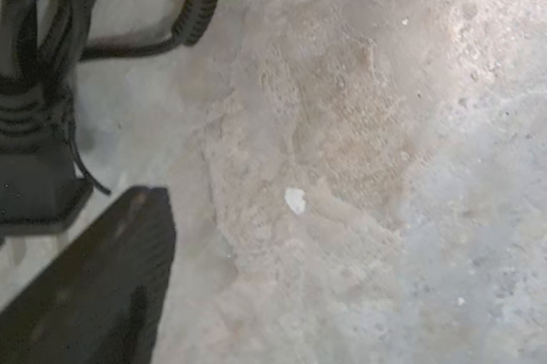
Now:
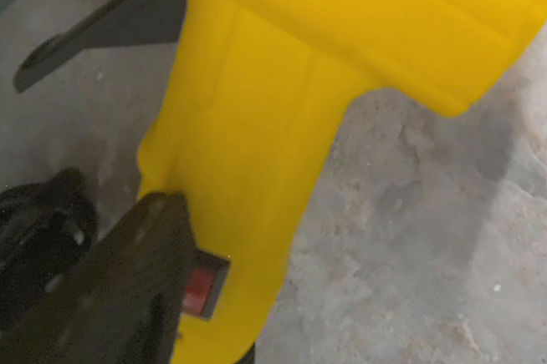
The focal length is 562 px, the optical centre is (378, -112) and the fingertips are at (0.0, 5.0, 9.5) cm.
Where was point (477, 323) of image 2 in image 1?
[380, 49]
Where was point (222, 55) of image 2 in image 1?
out of view
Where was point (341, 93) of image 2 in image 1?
out of view
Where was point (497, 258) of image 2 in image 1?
out of view
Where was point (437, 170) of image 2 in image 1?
out of view
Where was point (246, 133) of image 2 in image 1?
out of view
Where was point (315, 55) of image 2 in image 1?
out of view
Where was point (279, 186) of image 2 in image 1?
out of view
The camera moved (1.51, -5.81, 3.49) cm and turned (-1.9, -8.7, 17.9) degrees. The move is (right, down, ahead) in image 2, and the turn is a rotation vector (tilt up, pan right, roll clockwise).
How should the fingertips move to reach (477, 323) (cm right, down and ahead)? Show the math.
Same point in image 1: (380, 49)
Lens distortion: small
With the camera's turn undone = (380, 49) rotated by (1.9, 8.7, -17.9) degrees = (512, 10)
Parallax in y = 10 − 323 = -313 px
Pixels from centre = 10 − (-112) = 122 px
Depth = (focal length × move down − pixels from centre × move ahead) / parallax = (562 × (-5.81) − 122 × 3.49) / (-313) = (-3265.22 − 425.78) / (-313) = -3691 / (-313) = 11.8 cm
Right of the camera ≈ 2.1 cm
Down from the camera ≈ 8.5 cm
From the fingertips = (right, down, depth) − fingertips = (2.1, 8.5, 11.8) − (0.0, 5.0, 9.5) = (2.1, 3.5, 2.3) cm
Between the fingers? no
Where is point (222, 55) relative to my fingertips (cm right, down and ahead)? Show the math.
Same point in image 1: out of view, so can't triangulate
Depth by eye ≈ 7.8 cm
Right of the camera = (x − centre x) × depth / focal length = (222 − 378) × 7.8 / 562 = -2.2 cm
Down from the camera = (y − centre y) × depth / focal length = (55 − (-112)) × 7.8 / 562 = 2.3 cm
From the fingertips = (right, down, depth) − fingertips = (-2.2, 2.3, 7.8) − (0.0, 5.0, 9.5) = (-2.2, -2.7, -1.7) cm
Between the fingers? no
